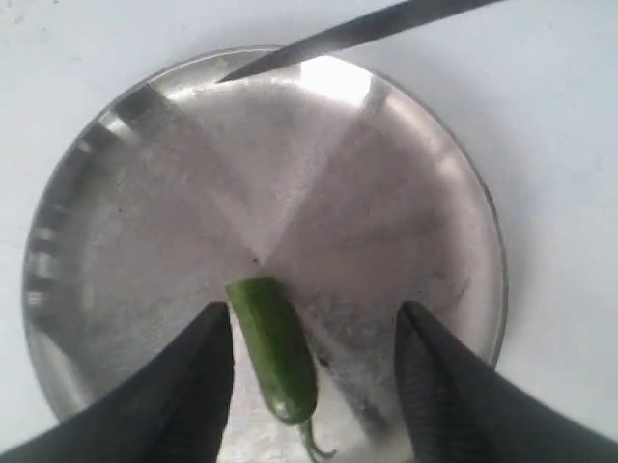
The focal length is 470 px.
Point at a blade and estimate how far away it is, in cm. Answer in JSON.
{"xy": [357, 33], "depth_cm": 29.6}
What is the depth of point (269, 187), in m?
0.277
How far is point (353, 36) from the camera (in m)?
0.295
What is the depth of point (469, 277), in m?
0.250
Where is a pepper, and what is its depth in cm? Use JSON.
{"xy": [275, 348], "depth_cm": 23.4}
